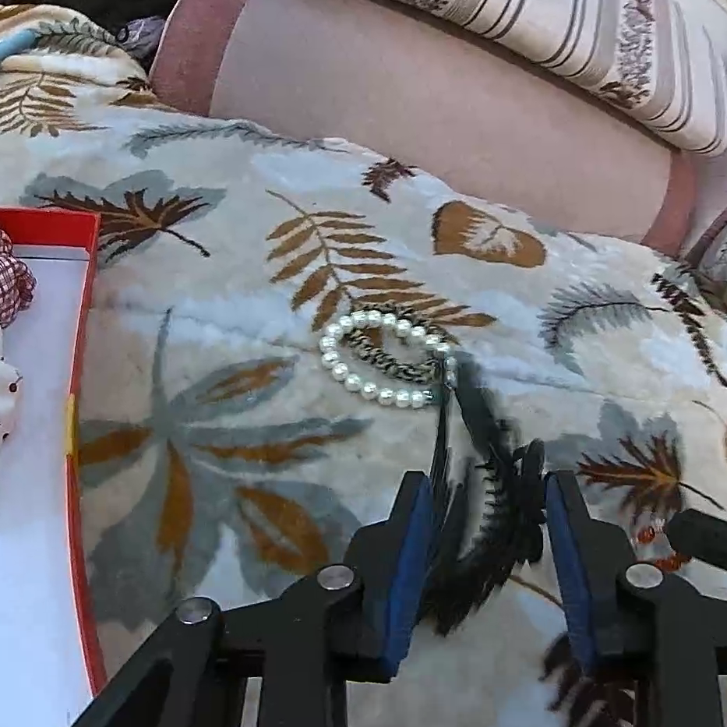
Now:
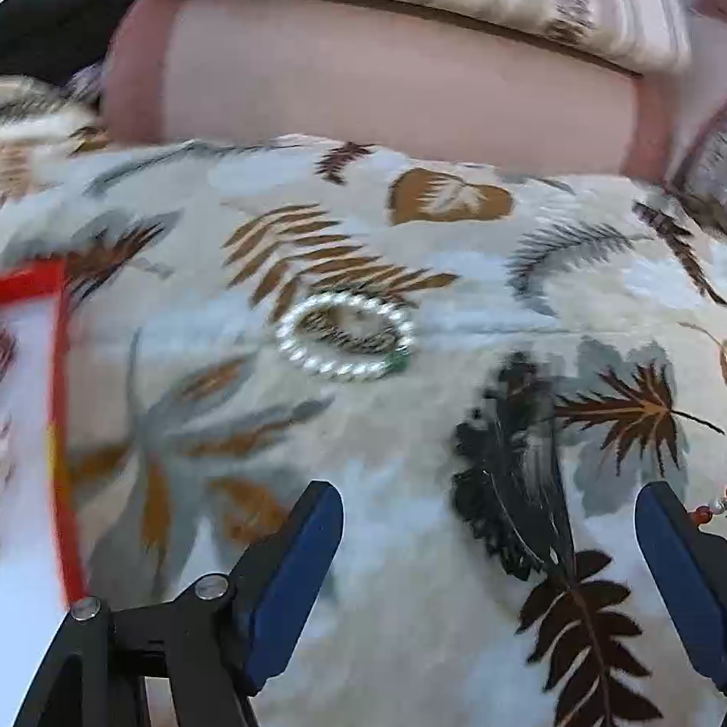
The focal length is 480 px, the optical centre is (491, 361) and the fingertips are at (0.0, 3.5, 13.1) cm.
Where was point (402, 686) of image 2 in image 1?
out of view
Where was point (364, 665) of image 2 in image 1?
[396, 704]
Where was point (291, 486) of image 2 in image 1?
[326, 507]
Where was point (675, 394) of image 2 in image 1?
[683, 468]
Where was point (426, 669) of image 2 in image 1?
[456, 712]
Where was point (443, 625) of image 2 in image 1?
[474, 669]
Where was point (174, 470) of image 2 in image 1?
[200, 468]
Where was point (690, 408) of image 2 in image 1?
[696, 483]
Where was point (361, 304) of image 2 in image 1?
[408, 329]
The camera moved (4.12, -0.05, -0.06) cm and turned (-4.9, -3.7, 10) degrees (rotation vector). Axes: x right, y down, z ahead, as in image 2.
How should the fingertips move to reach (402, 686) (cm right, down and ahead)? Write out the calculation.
Match in image 1: out of view, so can't triangulate
Depth by eye ≈ 14.1 cm
Right of the camera ≈ -3.2 cm
Down from the camera ≈ 11.6 cm
Offset = (right, down, depth) - fingertips = (-3.2, 11.6, 14.1) - (0.0, 3.5, 13.1) = (-3.2, 8.1, 1.0) cm
Between the fingers? no
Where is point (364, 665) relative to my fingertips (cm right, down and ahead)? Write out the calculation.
Match in image 1: (396, 704)
Lens distortion: too large to triangulate
Depth by eye ≈ 14.3 cm
Right of the camera ≈ -4.6 cm
Down from the camera ≈ 10.9 cm
Offset = (right, down, depth) - fingertips = (-4.6, 10.9, 14.3) - (0.0, 3.5, 13.1) = (-4.6, 7.4, 1.2) cm
Between the fingers? no
